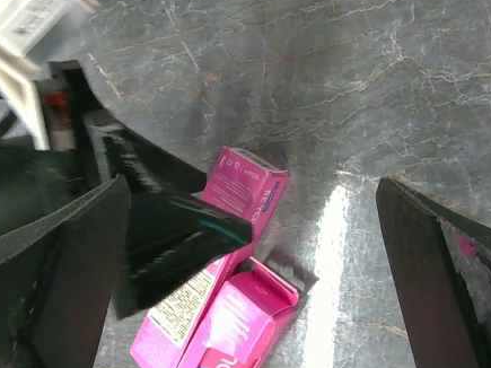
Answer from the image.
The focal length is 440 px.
Robot, how far are your fingertips from the bright pink carton @ (252, 310)? Answer: about 14.4 centimetres
